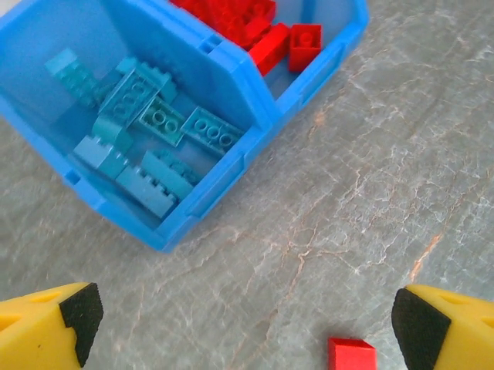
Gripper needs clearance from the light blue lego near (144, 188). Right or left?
right
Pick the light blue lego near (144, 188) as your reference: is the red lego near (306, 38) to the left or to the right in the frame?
right
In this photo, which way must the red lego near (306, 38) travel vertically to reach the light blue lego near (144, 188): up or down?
down
